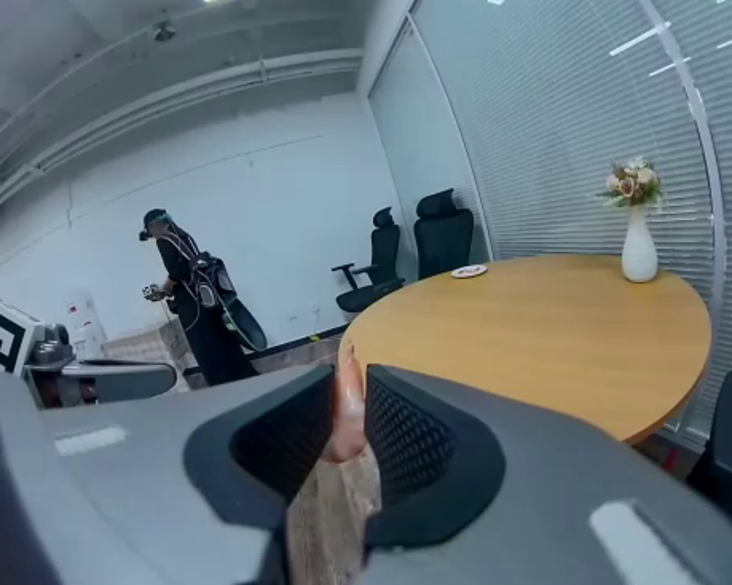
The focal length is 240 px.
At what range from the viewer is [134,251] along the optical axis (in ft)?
6.299

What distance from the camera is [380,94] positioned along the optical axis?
67.56 inches

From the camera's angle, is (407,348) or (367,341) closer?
(407,348)

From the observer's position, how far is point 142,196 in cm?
182.7

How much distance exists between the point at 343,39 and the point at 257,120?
1.327 meters

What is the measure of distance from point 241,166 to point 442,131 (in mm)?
1942

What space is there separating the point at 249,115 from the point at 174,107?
77.7cm

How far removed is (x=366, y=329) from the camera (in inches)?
30.02

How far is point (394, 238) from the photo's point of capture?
6.712 ft

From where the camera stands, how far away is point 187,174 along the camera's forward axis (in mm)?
1905

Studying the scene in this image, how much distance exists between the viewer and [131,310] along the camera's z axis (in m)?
2.028

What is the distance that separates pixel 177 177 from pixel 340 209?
5.853 feet

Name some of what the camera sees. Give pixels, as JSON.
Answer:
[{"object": "shrimp", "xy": [348, 420]}]

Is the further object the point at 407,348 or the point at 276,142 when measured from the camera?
the point at 276,142

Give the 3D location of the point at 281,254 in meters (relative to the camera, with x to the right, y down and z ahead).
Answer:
(-0.847, -0.368, 2.297)

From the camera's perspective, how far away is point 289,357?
229.1cm

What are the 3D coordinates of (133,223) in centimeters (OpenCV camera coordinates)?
(-250.4, -62.3, 186.0)

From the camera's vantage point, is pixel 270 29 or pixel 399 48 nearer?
pixel 399 48
